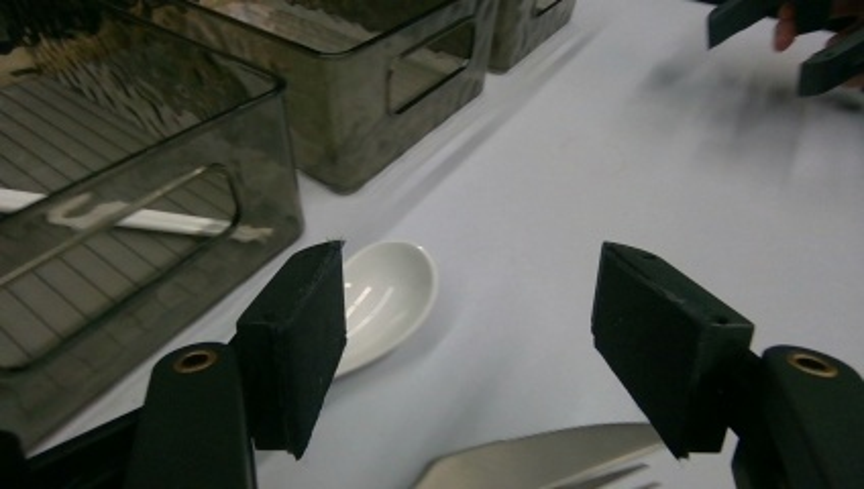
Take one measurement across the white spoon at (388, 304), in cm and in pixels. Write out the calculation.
Physical size ≈ 4.6 cm
Opposite edges: (385, 353), (393, 243)
Apparent size = sqrt((393 - 385)^2 + (353 - 243)^2) = 110 px
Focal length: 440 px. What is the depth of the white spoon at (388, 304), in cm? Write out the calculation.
Depth = focal length * physical size / apparent size = 440 * 4.6 / 110 = 18.4 cm
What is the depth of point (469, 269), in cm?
20.9
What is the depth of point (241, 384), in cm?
6.2
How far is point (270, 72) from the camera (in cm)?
16.8
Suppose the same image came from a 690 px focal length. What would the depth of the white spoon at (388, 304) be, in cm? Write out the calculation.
Depth = focal length * physical size / apparent size = 690 * 4.6 / 110 = 28.9 cm
